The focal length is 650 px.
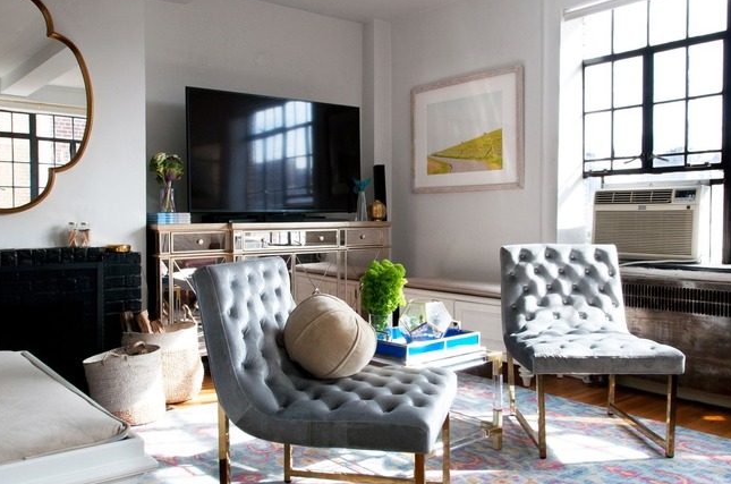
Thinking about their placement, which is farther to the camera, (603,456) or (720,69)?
(720,69)

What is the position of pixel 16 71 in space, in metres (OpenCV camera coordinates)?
(-1.74, -0.85, 3.20)

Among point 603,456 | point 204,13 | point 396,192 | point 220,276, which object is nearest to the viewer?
point 220,276

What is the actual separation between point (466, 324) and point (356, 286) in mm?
910

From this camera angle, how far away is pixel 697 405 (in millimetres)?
3277

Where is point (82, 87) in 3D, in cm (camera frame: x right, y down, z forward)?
(-150, -81, 340)

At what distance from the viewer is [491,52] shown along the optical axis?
171 inches

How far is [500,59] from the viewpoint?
429 cm

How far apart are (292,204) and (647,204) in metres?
2.21

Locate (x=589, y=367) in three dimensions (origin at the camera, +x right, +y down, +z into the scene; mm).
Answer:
(846, 474, 2448)

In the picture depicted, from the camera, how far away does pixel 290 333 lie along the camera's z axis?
2.09 meters

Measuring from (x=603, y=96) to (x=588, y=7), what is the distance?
0.55 metres

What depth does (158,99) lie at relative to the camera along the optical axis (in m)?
4.10

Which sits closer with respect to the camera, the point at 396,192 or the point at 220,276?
the point at 220,276

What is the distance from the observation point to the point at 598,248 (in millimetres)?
3082

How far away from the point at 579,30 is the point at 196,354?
301 cm

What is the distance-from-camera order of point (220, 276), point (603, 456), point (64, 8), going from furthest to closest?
point (64, 8) > point (603, 456) > point (220, 276)

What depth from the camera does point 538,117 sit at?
406 centimetres

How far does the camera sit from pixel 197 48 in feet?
14.0

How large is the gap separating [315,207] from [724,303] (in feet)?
8.43

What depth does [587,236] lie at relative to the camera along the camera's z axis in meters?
4.08

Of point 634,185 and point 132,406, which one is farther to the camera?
point 634,185

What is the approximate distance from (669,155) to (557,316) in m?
1.45
